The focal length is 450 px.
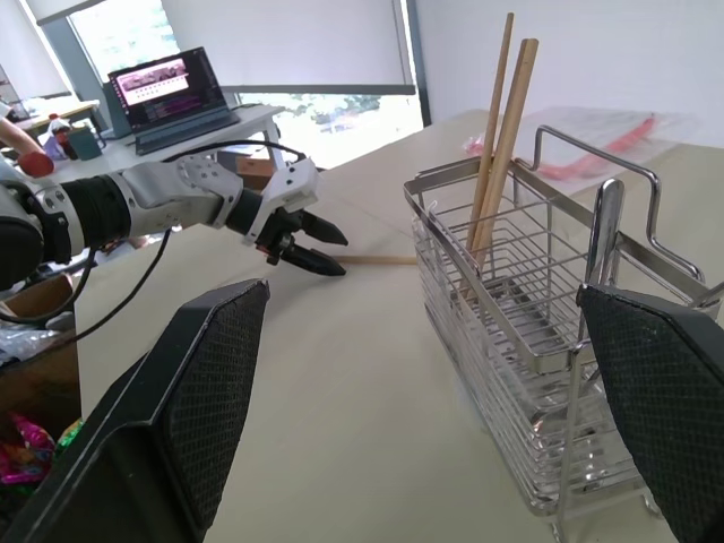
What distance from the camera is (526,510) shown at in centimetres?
26.2

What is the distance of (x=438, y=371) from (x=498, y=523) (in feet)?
0.414

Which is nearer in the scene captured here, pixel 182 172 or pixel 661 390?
pixel 661 390

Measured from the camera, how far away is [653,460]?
7.5cm

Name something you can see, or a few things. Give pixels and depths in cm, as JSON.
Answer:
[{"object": "laptop", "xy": [171, 85], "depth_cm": 144.5}]

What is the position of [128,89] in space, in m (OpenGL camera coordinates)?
(-0.722, 0.579, -1.408)

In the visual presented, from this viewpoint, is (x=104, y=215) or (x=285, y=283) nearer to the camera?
(x=104, y=215)

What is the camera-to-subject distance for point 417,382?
361 mm

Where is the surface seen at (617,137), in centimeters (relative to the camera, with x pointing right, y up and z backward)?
(36.6, 18.9, -62.3)

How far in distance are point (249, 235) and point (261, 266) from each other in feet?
0.346

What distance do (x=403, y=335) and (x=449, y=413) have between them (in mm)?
95

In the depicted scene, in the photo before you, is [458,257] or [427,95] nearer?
[458,257]

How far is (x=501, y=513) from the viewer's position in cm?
26.3

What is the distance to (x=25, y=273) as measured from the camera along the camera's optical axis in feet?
1.065

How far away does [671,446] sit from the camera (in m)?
0.070

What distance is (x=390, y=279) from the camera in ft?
1.584

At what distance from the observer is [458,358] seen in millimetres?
350
